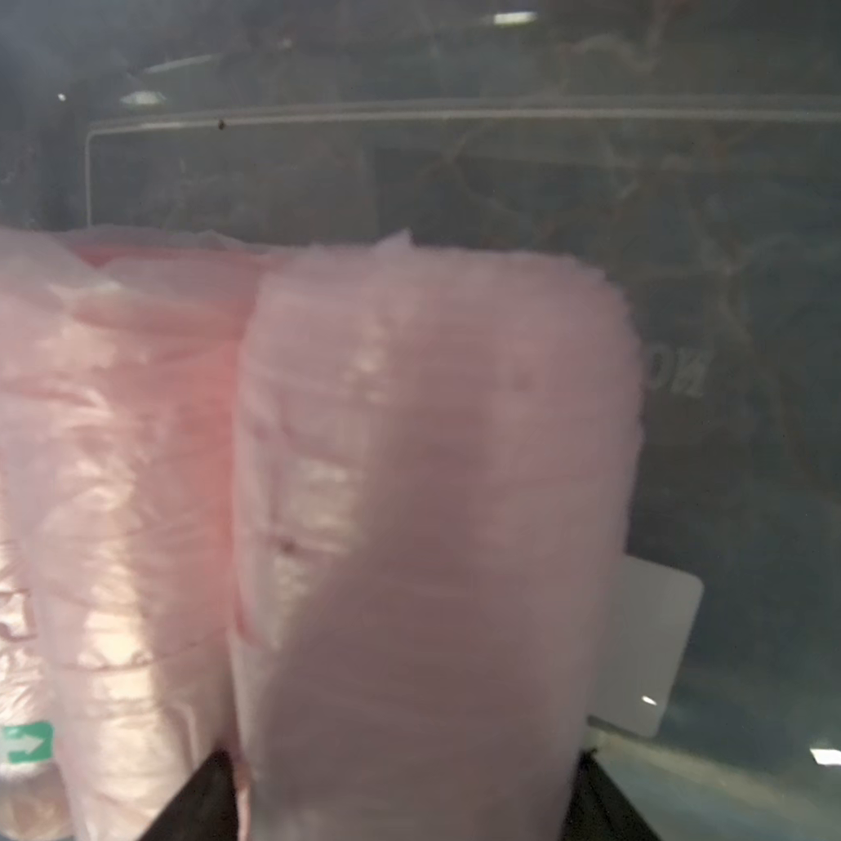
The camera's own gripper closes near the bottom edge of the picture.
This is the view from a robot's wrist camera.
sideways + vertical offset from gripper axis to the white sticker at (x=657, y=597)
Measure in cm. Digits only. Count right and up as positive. 4.3, 3.1
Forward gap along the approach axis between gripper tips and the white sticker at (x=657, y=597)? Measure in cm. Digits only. 1.0
